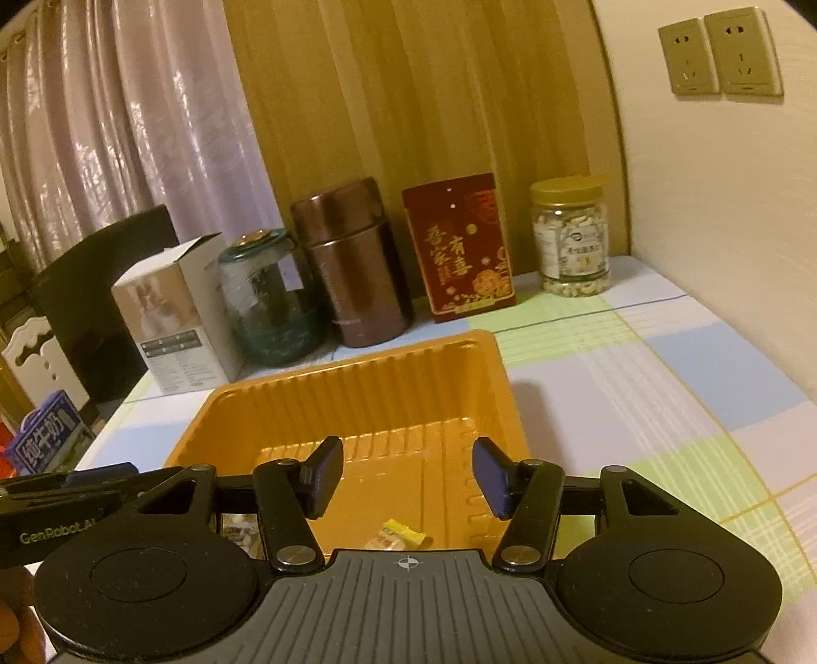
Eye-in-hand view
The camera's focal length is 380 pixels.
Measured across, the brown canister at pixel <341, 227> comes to 9.6 cm.
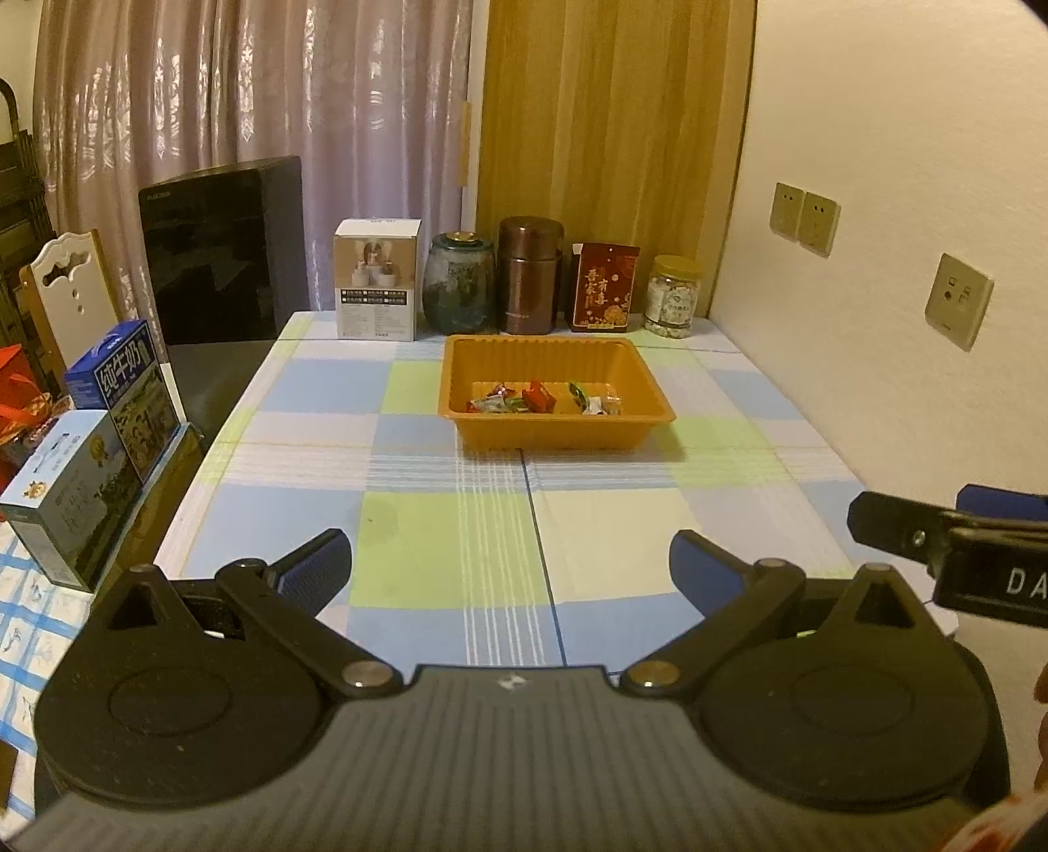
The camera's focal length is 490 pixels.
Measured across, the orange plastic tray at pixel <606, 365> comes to 27.2 cm.
